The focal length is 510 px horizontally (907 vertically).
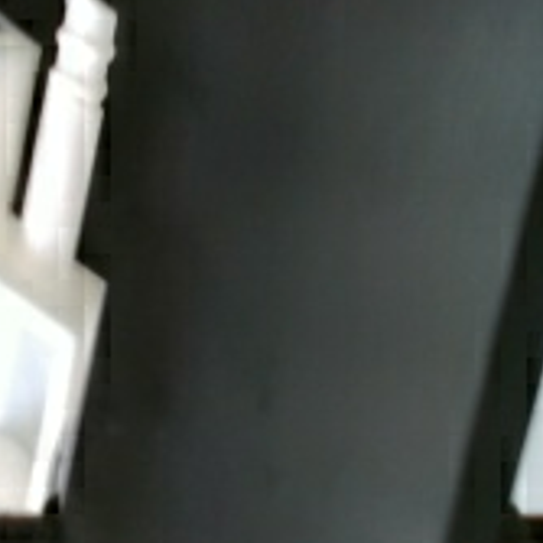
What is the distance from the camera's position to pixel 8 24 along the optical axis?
145 mm

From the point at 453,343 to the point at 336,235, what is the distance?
0.04 m

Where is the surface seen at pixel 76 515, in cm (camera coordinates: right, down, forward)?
(-6.6, 4.7, 17.1)

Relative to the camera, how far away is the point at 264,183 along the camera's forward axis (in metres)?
0.16

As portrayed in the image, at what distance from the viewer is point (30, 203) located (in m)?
0.14

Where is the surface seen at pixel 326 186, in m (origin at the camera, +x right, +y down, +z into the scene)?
(0.017, -0.015, 0.160)

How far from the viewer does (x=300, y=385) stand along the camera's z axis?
16.9 cm

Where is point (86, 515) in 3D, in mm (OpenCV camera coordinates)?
(-63, 47, 172)

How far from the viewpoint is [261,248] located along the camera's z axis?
0.531 ft

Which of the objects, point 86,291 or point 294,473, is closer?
point 86,291

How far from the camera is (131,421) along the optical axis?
0.550 ft

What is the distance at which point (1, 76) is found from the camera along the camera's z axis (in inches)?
5.01

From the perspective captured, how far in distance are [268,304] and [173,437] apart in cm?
4.1

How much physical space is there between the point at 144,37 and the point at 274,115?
0.04 m

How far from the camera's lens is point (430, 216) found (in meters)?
0.16

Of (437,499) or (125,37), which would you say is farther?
(437,499)

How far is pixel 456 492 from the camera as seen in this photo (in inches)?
7.04

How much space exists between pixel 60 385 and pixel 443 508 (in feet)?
0.42

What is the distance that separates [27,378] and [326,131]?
0.342 ft

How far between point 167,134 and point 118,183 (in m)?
0.02
